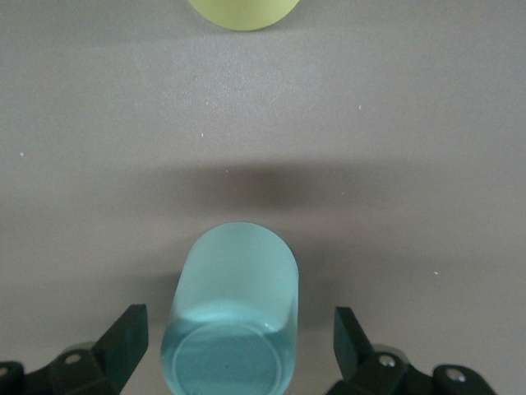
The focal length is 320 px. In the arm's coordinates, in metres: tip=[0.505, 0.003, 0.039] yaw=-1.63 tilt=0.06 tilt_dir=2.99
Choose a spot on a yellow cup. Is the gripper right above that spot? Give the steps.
Yellow cup: pixel (231, 14)
Going straight down, the gripper lands at: (244, 314)
Gap right in the picture ≈ -0.004 m
Gap up in the picture ≈ 0.151 m
Picture right, in the arm's axes = (cos(yaw), sin(yaw)) = (cos(-1.63), sin(-1.63)) = (-0.059, -0.998)
Picture up, in the arm's axes = (-sin(yaw), cos(yaw)) = (0.998, -0.059)
Move = gap right * picture right + gap up * picture up = -0.004 * (-0.059, -0.998) + 0.151 * (0.998, -0.059) = (0.151, -0.005) m
New position = tip + move = (0.505, 0.003) + (0.151, -0.005) = (0.656, -0.002) m
Distance to move = sqrt(0.151^2 + (-0.005)^2) = 0.151 m
Lined up (within 0.02 m)? 0.151 >= 0.02, so no
